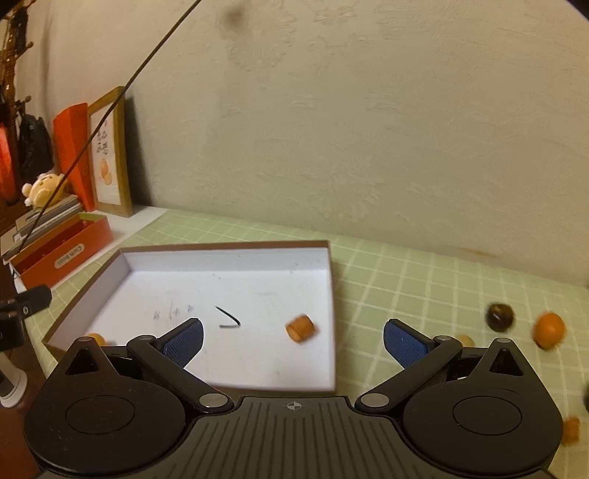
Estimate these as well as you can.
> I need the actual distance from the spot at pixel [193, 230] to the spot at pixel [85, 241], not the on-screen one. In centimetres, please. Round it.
24
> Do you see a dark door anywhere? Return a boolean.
False
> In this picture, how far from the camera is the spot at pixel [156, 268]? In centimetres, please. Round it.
39
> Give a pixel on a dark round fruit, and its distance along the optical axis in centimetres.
[500, 317], 24 cm
